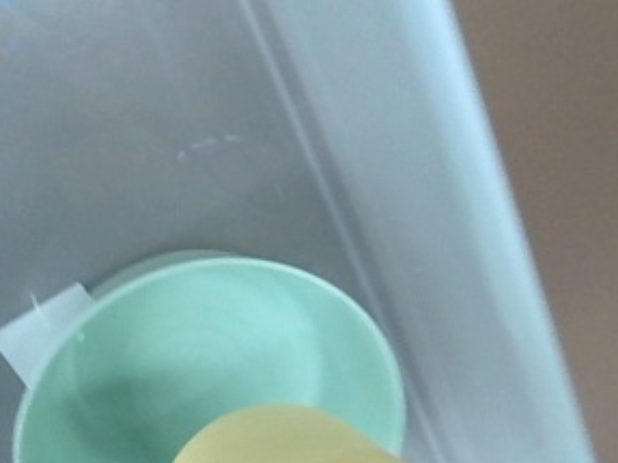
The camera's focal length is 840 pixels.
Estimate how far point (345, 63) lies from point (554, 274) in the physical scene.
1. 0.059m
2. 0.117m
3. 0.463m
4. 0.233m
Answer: 2
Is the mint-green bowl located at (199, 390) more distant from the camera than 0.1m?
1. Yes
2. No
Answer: 1
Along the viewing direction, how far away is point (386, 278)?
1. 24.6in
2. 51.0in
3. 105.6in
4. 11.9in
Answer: 4
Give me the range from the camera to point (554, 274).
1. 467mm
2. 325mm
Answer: 2
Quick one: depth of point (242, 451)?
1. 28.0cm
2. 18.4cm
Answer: 2
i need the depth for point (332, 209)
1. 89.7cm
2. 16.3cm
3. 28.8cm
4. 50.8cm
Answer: 3
